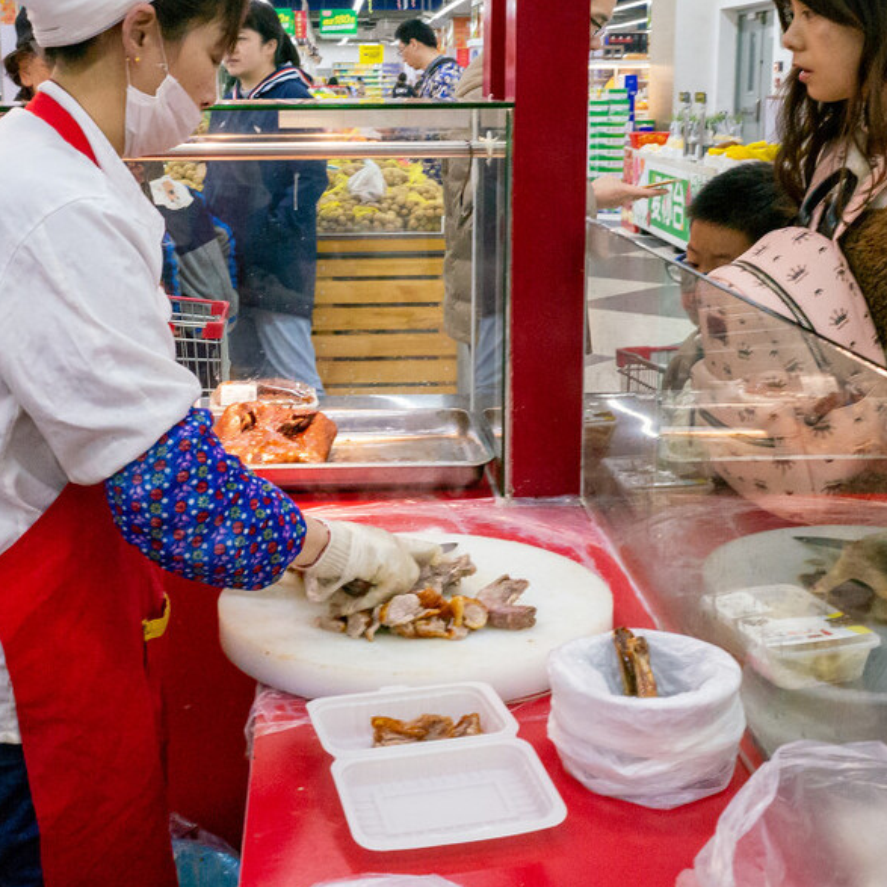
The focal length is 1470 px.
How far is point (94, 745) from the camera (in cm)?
133.6
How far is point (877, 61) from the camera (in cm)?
161.9
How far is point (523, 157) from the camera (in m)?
1.824
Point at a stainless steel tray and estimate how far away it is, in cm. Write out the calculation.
Pixel: (393, 452)
Endpoints: (254, 467), (487, 440)
Apparent size = √((487 − 254)² + (467 − 440)²) = 235 px
True size ≈ 31.8 cm
Depth = focal length × true size / apparent size = 1470 × 31.8 / 235 = 198.9 cm
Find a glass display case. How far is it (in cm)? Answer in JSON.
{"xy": [268, 254], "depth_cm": 204.9}
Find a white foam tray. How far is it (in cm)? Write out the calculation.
Pixel: (445, 792)
Endpoints: (339, 798), (556, 789)
Apparent size = √((556 − 339)² + (798 − 789)²) = 217 px
True size ≈ 18.6 cm
Depth = focal length × true size / apparent size = 1470 × 18.6 / 217 = 126.0 cm
